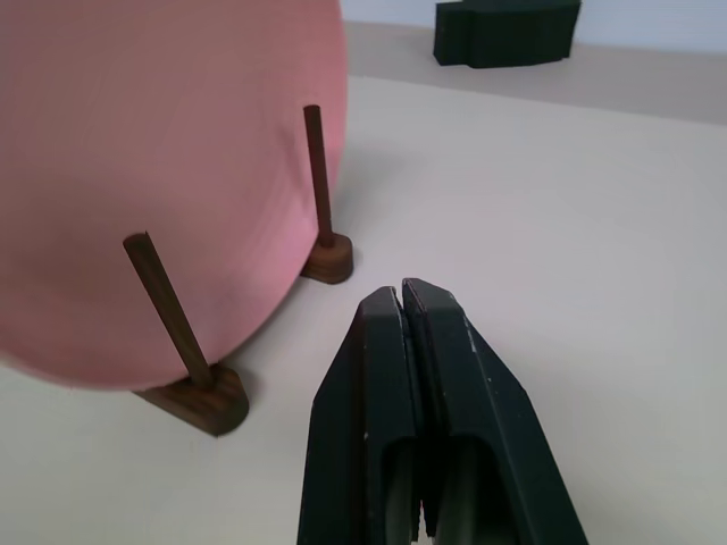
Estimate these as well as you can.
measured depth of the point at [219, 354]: 0.191 m
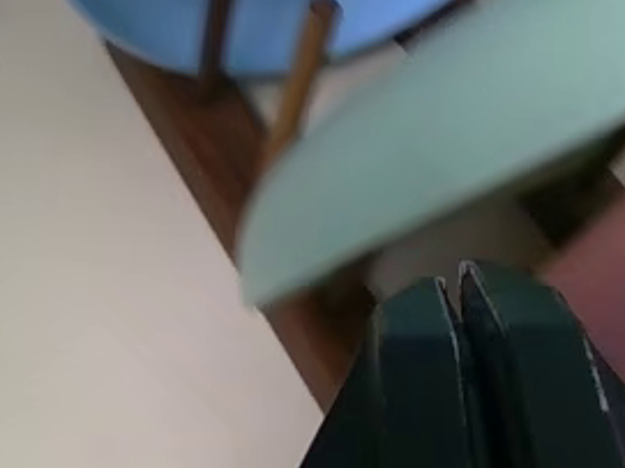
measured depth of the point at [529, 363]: 0.071 m
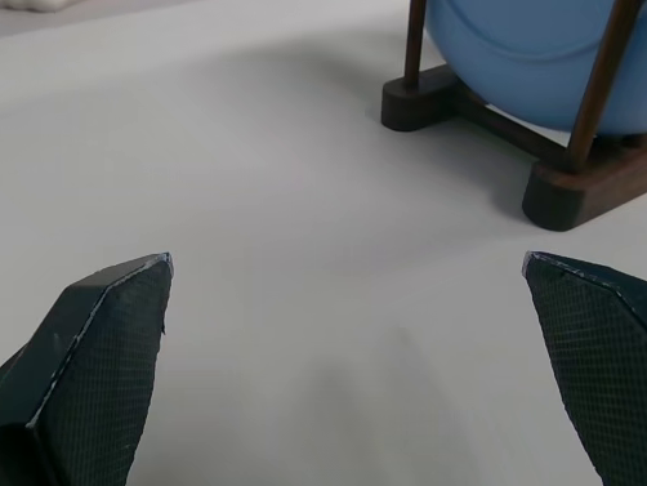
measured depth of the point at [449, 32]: 0.226 m
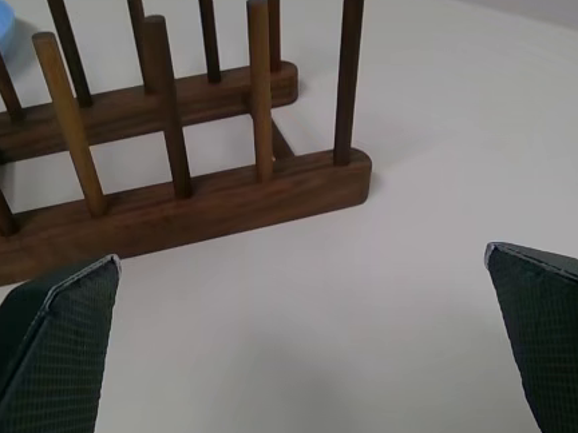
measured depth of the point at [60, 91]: 0.181 m
